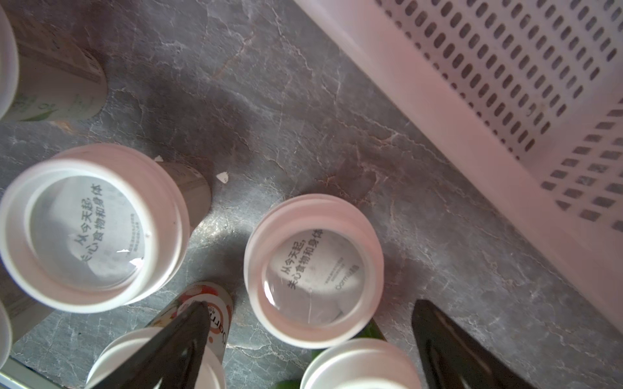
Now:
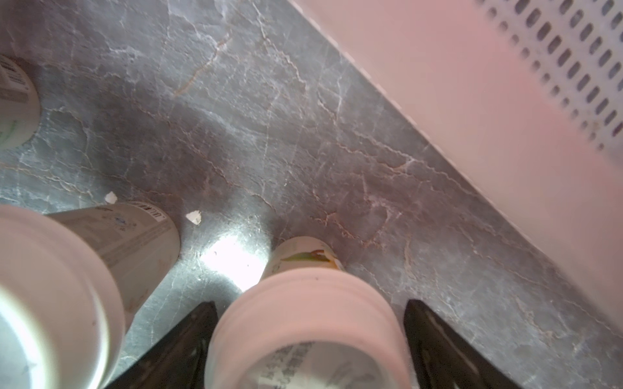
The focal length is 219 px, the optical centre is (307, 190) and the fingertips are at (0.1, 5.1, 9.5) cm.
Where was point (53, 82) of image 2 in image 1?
[117, 68]
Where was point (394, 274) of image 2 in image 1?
[382, 228]
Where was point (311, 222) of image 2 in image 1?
[315, 183]
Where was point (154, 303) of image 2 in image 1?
[191, 245]
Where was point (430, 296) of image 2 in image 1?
[411, 247]
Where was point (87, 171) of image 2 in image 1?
[141, 139]
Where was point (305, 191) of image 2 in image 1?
[311, 158]
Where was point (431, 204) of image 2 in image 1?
[412, 170]
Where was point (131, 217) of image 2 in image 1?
[180, 169]
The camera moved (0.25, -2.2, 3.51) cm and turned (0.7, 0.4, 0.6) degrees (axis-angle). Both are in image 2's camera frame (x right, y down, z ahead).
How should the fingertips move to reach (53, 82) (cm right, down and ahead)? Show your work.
Match in image 1: (117, 68)
Lens distortion: small
With the camera's turn undone = (117, 68) rotated by (-0.7, -0.4, -0.6) degrees = (114, 73)
Disparity in x = 114 - 53 = 61 px
Pixels from centre = 114 - 307 = -193 px
Depth = (focal length * move right - pixels from centre * move ahead) / disparity = (219 * 0.25 - (-193) * 3.51) / 61 = (54.75 - (-677.43)) / 61 = 732.18 / 61 = 12.0 cm
Right of the camera ≈ -14.1 cm
Down from the camera ≈ -5.6 cm
From the fingertips = (right, down, depth) - fingertips = (-14.1, -5.6, 12.0) - (0.1, 5.1, 9.5) = (-14.2, -10.7, 2.5) cm
Is that point where the fingertips would close? no
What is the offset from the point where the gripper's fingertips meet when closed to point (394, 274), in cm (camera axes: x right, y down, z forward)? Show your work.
Match in image 1: (382, 228)
Lens distortion: small
With the camera's turn undone = (382, 228) rotated by (-0.7, -0.4, -0.6) degrees = (381, 230)
Disparity in y = 230 - 274 = -44 px
Pixels from centre = 230 - 190 = 40 px
Depth = (focal length * move down - pixels from centre * move ahead) / disparity = (219 * (-2.2) - 40 * 3.51) / (-44) = (-481.8 - 140.4) / (-44) = -622.2 / (-44) = 14.1 cm
Right of the camera ≈ 5.6 cm
Down from the camera ≈ 5.1 cm
From the fingertips = (right, down, depth) - fingertips = (5.6, 5.1, 14.1) - (0.1, 5.1, 9.5) = (5.5, 0.0, 4.6) cm
Is that point where the fingertips would close? no
